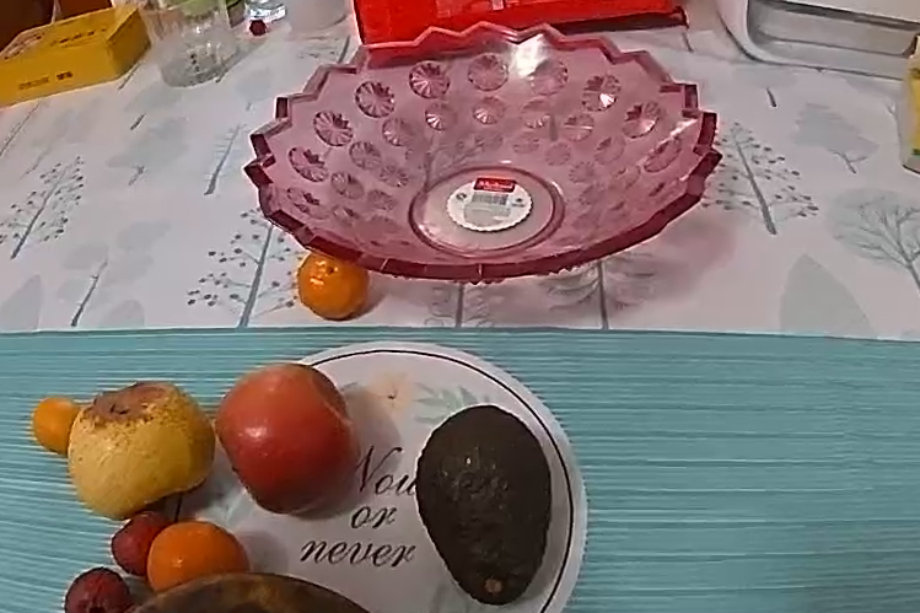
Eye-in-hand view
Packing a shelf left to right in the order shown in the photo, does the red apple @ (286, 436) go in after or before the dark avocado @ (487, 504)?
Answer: before
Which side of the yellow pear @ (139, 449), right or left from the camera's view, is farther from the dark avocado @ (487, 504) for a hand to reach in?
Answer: left
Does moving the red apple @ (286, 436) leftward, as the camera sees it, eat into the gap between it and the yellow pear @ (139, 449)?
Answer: yes
